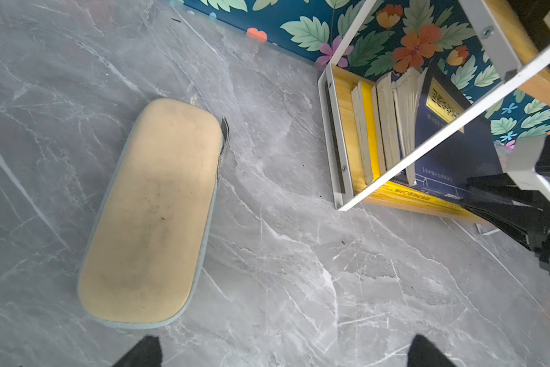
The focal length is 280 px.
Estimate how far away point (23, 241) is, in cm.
19.6
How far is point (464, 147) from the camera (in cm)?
36.2
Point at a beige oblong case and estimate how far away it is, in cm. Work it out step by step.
Location: (147, 243)
Edges: (120, 327), (195, 107)
Size in pixels = √((195 − 120)² + (327 − 107)²) = 232 px
True size ≈ 17.0 cm
Distance from the camera = focal length × true size ÷ size in pixels = 280 × 17.0 ÷ 232 = 20.5 cm
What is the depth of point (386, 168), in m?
0.316
